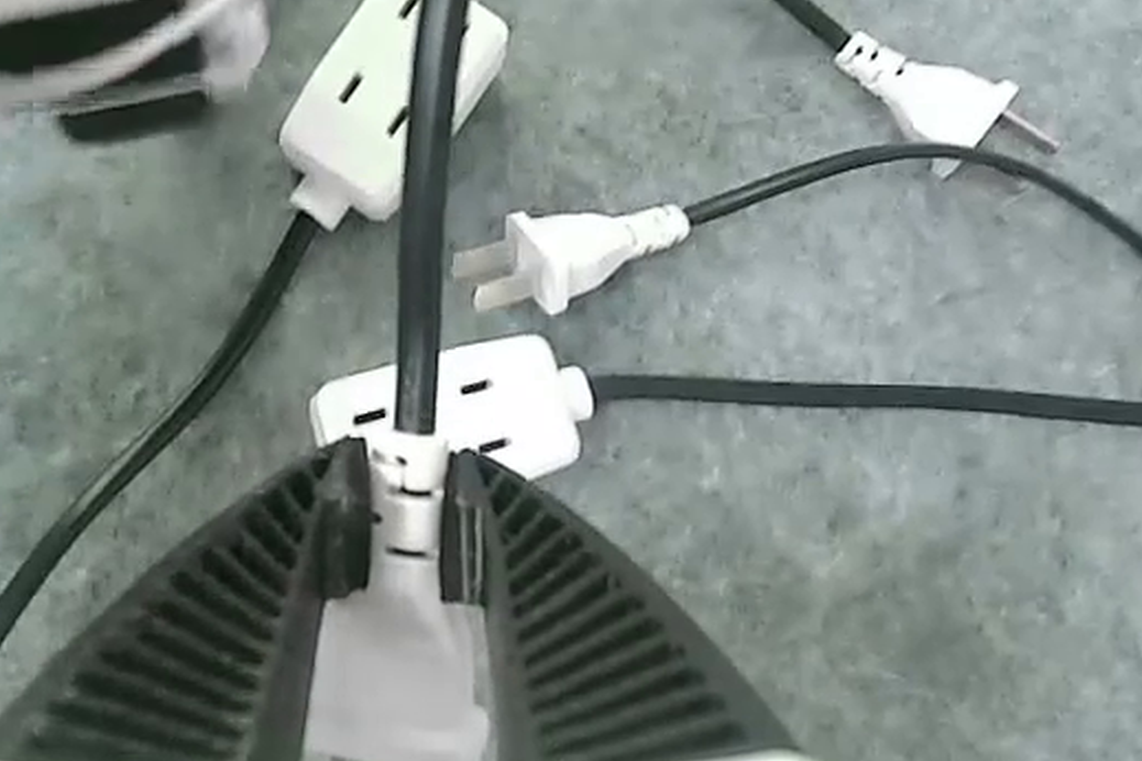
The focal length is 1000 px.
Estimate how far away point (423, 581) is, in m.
0.128
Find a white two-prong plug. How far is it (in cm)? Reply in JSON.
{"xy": [397, 634], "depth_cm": 13.1}
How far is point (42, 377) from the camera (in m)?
0.212
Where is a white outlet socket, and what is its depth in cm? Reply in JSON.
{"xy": [478, 407], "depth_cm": 19.3}
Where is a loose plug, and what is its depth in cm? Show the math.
Pixel: (571, 254)
Edges: (569, 214), (573, 297)
Apparent size = √((573 − 569)² + (297 − 214)²) = 83 px
Actual size ≈ 1.9 cm
Distance = focal length × actual size / apparent size = 1000 × 1.9 / 83 = 22.9 cm
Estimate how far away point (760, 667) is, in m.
0.213
